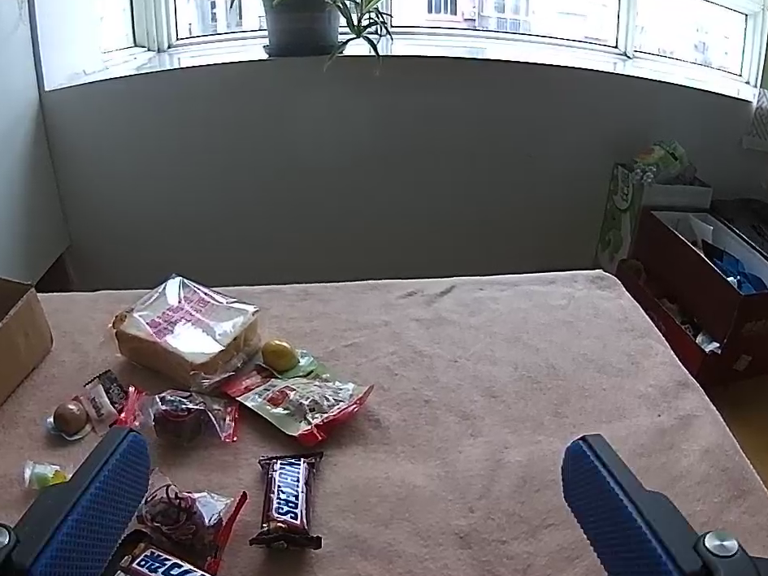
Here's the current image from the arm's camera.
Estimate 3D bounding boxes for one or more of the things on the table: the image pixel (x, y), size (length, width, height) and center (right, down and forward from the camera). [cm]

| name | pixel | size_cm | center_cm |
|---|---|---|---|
| brown wrapped snack | [284, 521] | [6.4, 3.8, 2.2] | [-5.4, 12.4, 26.8] |
| red clear snack packet | [307, 408] | [9.8, 6.7, 1.6] | [-6.5, 7.5, 35.5] |

